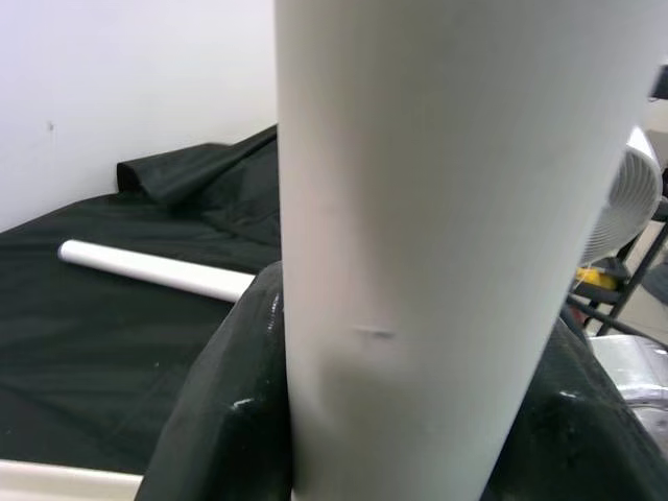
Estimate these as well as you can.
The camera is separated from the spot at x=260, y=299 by 7.1 centimetres.
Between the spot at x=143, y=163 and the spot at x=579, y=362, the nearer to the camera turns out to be the spot at x=579, y=362.
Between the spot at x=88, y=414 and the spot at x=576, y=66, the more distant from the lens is the spot at x=88, y=414.
